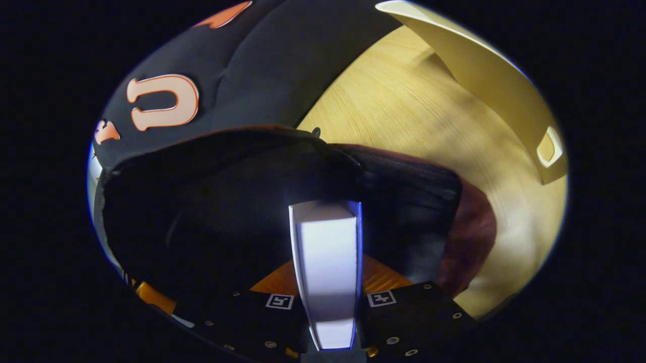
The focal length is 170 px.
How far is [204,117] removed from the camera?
0.845 ft

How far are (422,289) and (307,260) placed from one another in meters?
0.067

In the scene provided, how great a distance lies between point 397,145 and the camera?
0.775ft

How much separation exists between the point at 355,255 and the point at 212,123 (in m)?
0.400

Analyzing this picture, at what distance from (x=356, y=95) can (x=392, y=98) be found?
9.7cm

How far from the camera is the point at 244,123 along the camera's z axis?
1.114 feet

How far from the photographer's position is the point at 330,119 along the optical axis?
35.7cm

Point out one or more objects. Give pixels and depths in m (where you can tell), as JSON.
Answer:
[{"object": "bookshelf", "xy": [495, 85]}, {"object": "blue cover", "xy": [326, 272], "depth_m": 0.077}]

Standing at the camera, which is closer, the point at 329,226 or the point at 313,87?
the point at 329,226

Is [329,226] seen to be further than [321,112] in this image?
No

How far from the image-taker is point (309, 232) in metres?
0.075

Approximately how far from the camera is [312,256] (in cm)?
7.6

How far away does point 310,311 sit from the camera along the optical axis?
0.254ft

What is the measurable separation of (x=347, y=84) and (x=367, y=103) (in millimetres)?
98

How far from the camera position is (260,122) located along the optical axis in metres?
0.368

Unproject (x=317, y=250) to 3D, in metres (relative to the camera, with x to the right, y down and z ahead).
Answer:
(-0.001, 0.029, 0.076)

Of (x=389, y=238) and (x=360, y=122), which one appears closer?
(x=389, y=238)

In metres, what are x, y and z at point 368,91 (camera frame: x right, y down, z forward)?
(0.099, -0.248, 0.267)
